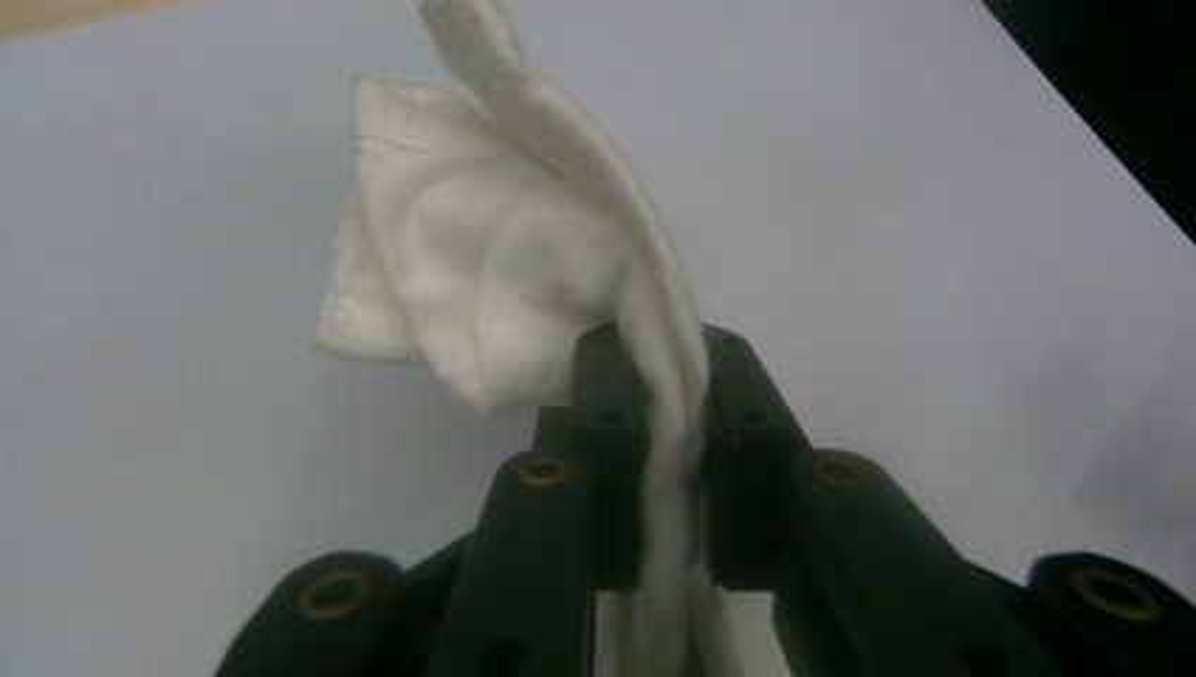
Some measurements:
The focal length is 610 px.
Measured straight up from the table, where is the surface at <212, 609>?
roughly 0.0 inches
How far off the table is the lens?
roughly 8.6 inches
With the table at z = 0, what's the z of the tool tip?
roughly 4.5 inches
